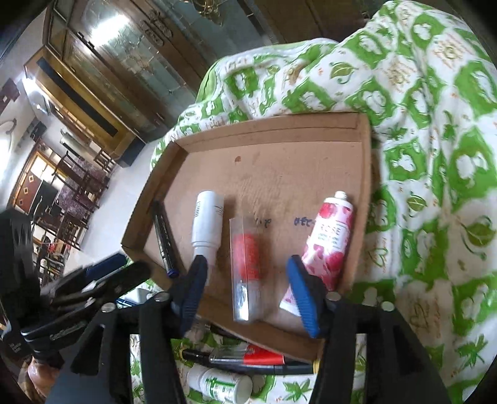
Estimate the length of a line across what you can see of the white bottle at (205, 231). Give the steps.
True span ≈ 3.2 cm
Endpoints: (192, 230), (221, 233)
Span in pixels = √((221 - 192)² + (233 - 230)²) = 29 px
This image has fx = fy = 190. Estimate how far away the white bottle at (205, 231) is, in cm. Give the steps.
Distance from the camera = focal length · true span / span in pixels = 190 · 3.2 / 29 = 21.0 cm
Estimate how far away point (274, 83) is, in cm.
17.7
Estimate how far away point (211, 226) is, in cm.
19.8
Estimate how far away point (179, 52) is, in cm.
91.3
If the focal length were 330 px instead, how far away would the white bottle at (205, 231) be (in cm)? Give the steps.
Distance from the camera = focal length · true span / span in pixels = 330 · 3.2 / 29 = 36.4 cm
